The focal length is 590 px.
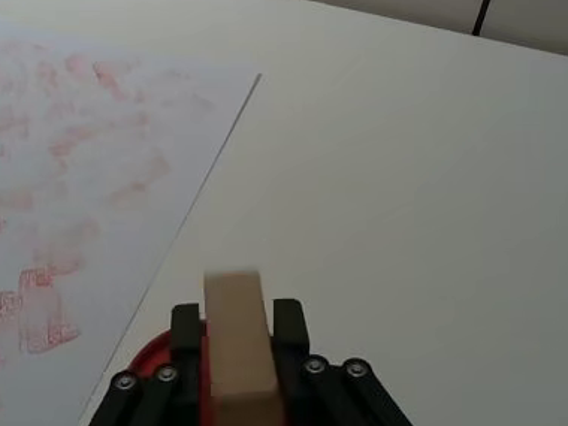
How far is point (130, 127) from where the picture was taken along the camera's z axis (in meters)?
0.307

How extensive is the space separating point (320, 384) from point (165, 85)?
0.238 meters

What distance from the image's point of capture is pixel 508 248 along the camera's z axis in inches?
10.86

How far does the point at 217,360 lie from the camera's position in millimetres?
151

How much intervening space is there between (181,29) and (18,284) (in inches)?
8.62

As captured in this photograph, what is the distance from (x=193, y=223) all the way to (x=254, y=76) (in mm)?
125

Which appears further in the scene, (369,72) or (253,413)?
(369,72)

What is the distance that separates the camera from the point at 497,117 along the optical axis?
1.134 ft

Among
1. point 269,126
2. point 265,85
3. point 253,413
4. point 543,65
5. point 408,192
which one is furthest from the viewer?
point 543,65

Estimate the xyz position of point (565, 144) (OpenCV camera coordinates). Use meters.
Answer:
(0.152, -0.038, 0.334)

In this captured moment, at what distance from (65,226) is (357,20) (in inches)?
10.23

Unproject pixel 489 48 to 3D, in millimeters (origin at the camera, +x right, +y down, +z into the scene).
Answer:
(136, -110, 399)

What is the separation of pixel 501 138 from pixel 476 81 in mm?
55

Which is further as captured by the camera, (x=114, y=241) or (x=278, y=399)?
(x=114, y=241)

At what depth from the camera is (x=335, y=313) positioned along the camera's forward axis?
0.241 meters

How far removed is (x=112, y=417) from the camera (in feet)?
0.431

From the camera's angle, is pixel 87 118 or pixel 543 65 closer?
pixel 87 118

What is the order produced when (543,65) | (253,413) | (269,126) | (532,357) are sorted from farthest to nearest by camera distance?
(543,65), (269,126), (532,357), (253,413)

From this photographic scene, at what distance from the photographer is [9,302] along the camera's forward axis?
224mm

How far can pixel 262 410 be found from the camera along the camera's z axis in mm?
148

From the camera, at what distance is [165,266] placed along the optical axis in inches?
9.71

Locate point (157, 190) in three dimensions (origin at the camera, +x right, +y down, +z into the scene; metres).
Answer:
(-0.061, -0.011, 0.278)
